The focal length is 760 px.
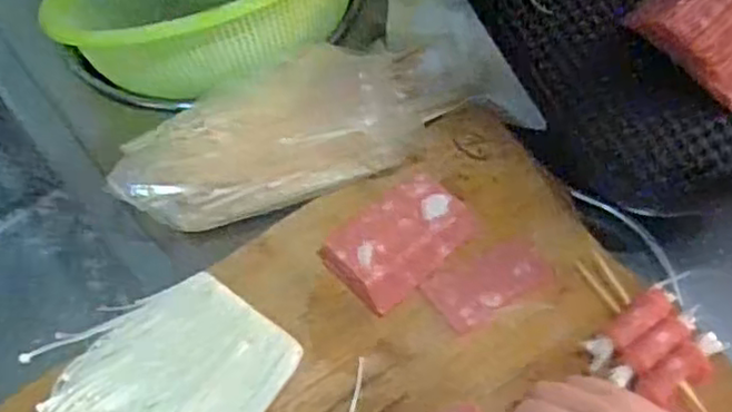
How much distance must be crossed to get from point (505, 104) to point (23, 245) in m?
0.545

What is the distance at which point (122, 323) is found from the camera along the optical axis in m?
0.437

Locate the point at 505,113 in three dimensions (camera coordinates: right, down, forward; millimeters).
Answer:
(98, -65, 533)

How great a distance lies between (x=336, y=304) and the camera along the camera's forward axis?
0.472m

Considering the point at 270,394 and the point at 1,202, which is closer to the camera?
the point at 270,394

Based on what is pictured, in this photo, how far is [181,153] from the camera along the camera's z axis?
50.5 cm

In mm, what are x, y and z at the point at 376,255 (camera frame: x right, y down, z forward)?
(7, 30, 462)

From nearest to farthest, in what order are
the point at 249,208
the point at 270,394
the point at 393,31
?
the point at 270,394, the point at 249,208, the point at 393,31

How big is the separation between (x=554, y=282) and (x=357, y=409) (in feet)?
0.481

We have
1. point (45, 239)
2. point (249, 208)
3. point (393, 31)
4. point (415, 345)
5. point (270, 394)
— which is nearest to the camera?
point (270, 394)

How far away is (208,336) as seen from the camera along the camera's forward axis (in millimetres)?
423

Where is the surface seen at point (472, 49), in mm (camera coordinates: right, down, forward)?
(78, -114, 558)

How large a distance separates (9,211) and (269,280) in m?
0.470

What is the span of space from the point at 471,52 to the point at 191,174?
21.7 centimetres

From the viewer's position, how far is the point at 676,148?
518 mm

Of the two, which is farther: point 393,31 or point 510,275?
point 393,31

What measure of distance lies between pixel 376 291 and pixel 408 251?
31mm

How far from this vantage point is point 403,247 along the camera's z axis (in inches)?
18.16

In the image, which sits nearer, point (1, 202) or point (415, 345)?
point (415, 345)

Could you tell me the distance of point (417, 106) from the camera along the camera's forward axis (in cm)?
53.0

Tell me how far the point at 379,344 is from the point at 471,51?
0.759ft

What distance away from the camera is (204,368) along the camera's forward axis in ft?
1.376

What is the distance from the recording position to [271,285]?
1.609 feet
